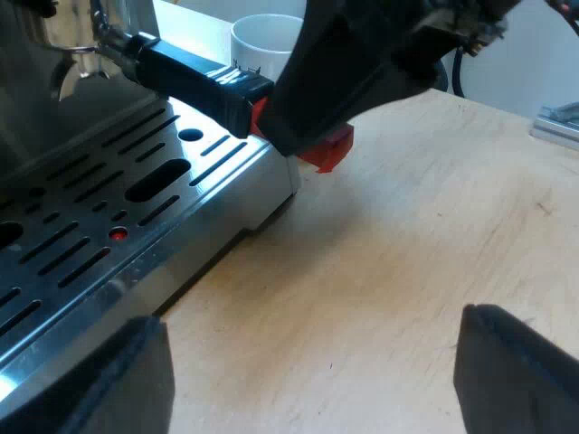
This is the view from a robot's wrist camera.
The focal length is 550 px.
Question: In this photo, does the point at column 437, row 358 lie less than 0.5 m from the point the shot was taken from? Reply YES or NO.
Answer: YES.

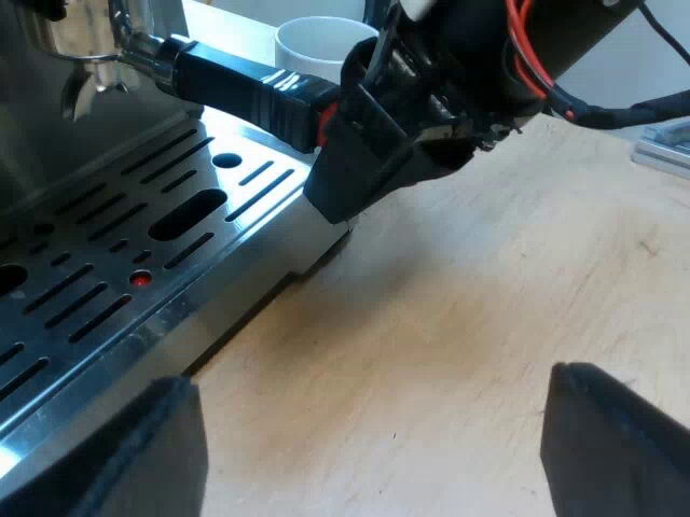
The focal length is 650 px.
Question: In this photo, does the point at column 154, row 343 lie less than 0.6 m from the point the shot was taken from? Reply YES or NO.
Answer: YES.

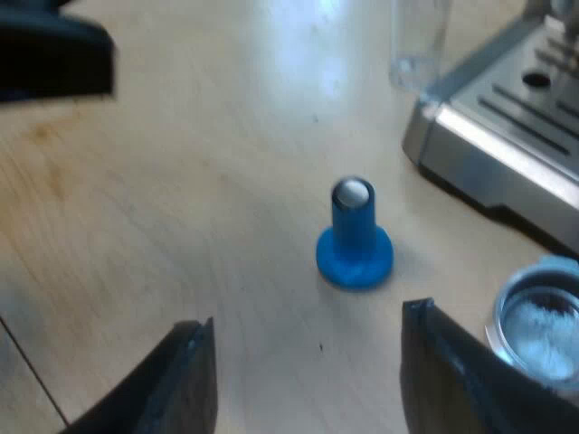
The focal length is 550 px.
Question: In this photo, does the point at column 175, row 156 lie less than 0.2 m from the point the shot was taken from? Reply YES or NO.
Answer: NO.

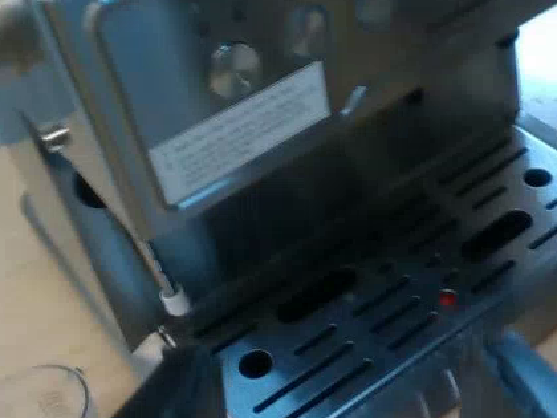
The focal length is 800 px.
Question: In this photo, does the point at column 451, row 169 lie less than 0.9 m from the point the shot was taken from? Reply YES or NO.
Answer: YES.

